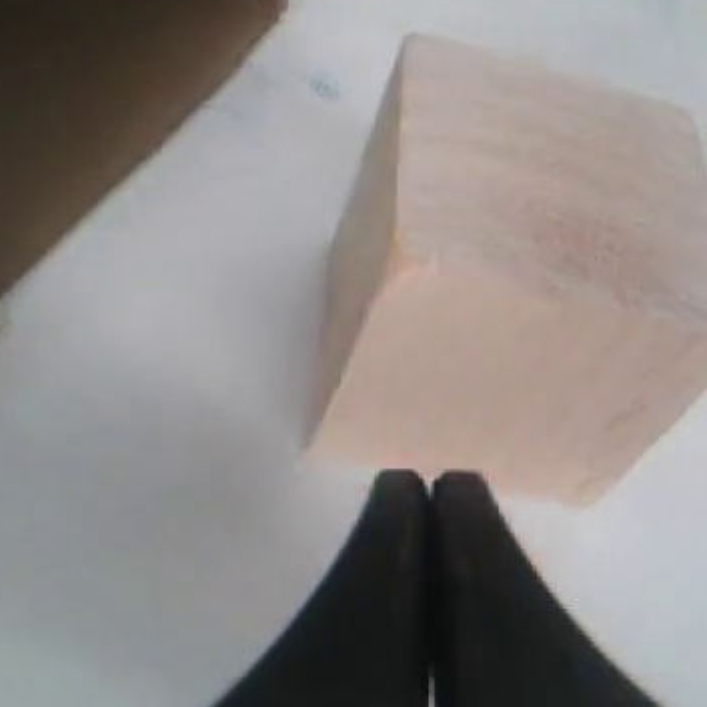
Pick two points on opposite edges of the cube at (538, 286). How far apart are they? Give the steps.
Actual size ≈ 8.1 cm
Edge pixels: (499, 487), (580, 80)
Apparent size = √((580 - 499)² + (487 - 80)²) = 415 px
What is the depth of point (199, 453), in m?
0.18
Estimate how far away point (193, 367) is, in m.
0.19
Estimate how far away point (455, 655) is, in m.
0.08
